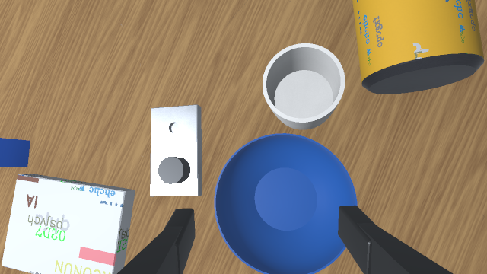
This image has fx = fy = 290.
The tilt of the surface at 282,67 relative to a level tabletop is 89 degrees.
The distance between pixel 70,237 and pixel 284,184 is 7.4 inches.
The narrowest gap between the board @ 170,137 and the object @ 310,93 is 2.4 inches.
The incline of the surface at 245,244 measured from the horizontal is 58 degrees.
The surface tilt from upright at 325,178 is 46 degrees.
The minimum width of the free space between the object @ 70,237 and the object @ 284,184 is 3.4 inches.
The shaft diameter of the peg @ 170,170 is 0.8 inches.
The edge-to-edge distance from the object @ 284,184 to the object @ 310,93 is 0.3 inches.
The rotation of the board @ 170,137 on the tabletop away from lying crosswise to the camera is 88 degrees.
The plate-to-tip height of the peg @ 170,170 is 0.5 inches.
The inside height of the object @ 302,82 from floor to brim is 1.7 inches.
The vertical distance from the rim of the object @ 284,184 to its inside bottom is 1.2 inches.
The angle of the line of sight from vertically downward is 14 degrees.
